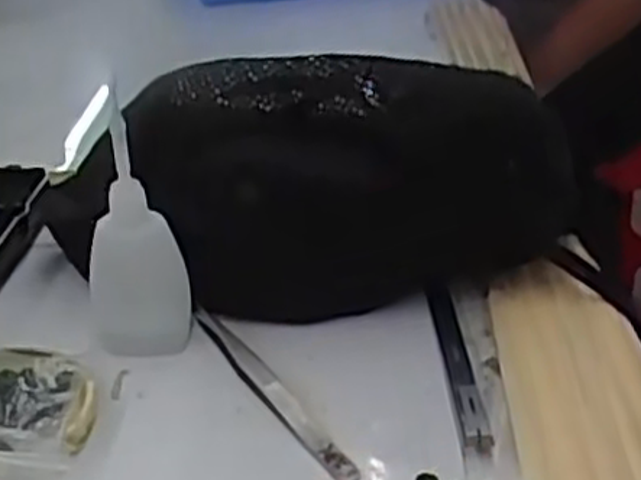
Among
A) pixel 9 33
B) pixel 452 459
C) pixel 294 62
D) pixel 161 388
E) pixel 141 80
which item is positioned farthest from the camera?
pixel 141 80

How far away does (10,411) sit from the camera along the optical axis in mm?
398

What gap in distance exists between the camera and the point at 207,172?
44.7 centimetres

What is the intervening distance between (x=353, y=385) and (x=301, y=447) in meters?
0.044

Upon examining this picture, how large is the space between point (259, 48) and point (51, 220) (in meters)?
0.587

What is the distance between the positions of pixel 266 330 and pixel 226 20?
0.616 m

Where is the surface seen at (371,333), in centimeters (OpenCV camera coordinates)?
(2.3, 4.3, 46.8)

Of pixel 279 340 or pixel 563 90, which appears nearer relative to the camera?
pixel 279 340

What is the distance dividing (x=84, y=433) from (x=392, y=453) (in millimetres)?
121

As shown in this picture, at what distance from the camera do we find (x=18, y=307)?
50.5 cm

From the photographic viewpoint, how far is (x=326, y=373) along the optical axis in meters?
0.436

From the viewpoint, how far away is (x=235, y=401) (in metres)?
0.421

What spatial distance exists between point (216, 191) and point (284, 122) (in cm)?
6.3

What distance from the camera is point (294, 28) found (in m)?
1.014

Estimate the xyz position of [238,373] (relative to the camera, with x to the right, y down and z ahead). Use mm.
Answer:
(-36, 57, 435)

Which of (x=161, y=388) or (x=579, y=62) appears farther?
(x=579, y=62)

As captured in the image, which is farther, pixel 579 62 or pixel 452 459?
pixel 579 62

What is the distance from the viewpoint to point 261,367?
0.433 metres

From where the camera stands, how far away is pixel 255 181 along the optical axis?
0.452 metres

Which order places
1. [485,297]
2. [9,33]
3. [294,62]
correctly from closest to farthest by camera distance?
[485,297] < [294,62] < [9,33]

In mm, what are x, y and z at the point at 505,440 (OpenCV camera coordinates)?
(71, 77, 399)

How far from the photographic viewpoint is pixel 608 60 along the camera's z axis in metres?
1.196

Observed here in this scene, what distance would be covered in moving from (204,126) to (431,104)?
0.110m
